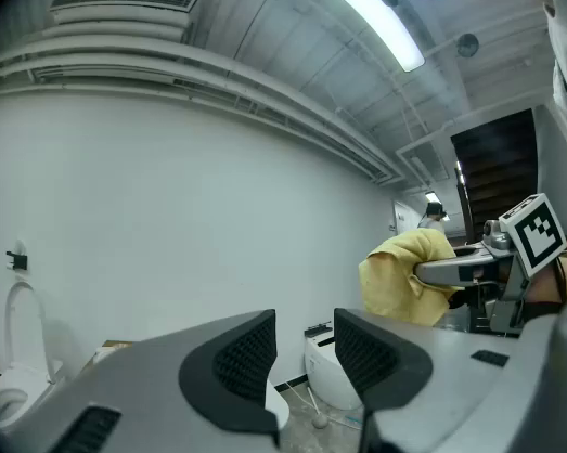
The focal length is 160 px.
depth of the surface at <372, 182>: 255 cm.
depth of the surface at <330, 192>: 194 cm.
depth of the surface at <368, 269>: 19 cm.
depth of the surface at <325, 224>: 180 cm.
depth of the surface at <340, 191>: 205 cm.
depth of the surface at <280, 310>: 135 cm.
